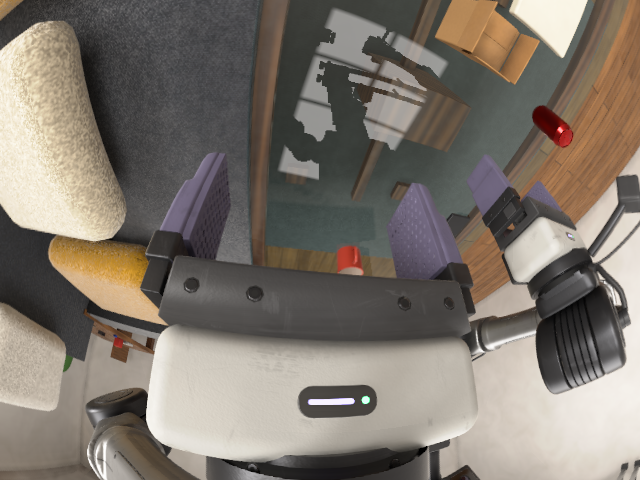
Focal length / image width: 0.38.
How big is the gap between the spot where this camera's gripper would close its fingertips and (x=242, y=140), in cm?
51.5

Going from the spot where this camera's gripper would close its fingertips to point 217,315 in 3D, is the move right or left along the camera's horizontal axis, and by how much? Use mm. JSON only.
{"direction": "left", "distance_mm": 24}

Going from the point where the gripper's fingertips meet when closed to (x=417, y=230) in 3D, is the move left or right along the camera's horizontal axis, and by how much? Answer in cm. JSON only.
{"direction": "right", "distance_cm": 4.8}

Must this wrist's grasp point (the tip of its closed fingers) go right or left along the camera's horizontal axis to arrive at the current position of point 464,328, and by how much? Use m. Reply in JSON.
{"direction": "right", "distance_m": 0.048}

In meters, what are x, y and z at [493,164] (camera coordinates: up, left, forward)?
(0.069, -0.159, 0.179)

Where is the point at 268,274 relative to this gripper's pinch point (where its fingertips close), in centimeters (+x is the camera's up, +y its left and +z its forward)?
(-3.5, 1.3, -6.3)

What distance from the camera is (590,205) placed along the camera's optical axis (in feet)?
4.093

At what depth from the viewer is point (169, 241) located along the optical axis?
71mm

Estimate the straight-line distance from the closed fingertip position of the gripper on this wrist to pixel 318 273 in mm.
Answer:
69

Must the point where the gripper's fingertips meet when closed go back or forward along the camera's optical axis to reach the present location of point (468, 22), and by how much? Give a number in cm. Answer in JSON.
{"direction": "forward", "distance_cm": 9.2}

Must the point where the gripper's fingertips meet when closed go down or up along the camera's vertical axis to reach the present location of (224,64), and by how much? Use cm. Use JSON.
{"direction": "up", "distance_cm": 34.0}

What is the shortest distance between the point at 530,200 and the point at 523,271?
58 millimetres

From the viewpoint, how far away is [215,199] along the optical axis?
102mm

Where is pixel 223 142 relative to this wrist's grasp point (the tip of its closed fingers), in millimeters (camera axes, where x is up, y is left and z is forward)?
(220, 242, 424)

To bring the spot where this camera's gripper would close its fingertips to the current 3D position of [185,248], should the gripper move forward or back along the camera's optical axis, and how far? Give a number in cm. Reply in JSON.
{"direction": "back", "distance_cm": 5.0}

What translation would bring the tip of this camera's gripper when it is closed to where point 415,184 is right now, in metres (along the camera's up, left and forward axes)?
(0.004, -0.052, -0.008)

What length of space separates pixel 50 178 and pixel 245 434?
0.639 m

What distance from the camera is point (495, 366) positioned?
2.223 metres

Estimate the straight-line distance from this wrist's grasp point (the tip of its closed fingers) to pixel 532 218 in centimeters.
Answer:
17.0

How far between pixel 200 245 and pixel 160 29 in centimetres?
56.3
